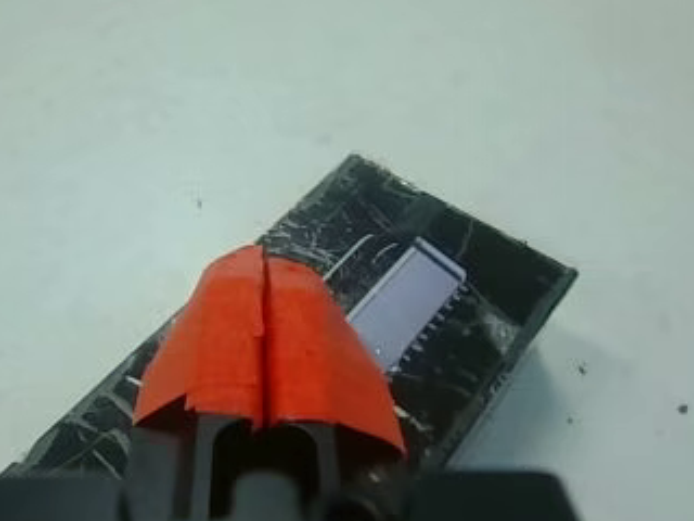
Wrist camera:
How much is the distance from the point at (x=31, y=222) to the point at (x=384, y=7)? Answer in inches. Approx. 5.9 inches.
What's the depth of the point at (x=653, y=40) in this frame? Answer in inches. Approx. 9.8 inches.
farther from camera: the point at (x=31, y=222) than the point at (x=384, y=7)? Nope.
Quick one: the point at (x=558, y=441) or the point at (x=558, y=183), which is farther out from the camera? The point at (x=558, y=183).
